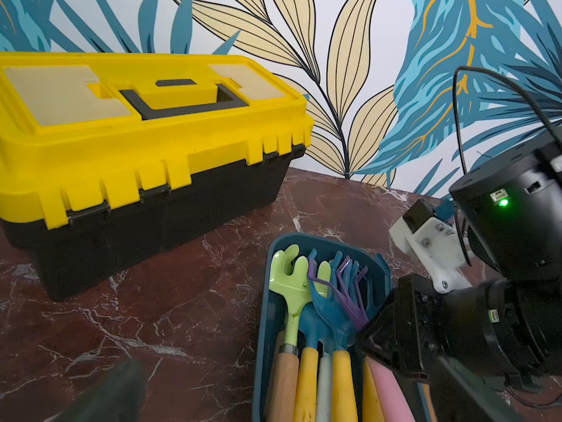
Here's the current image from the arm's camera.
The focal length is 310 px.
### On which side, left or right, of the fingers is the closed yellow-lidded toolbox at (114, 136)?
left

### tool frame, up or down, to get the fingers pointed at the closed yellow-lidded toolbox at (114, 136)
up

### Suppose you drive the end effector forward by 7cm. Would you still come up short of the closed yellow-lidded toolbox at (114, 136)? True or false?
true

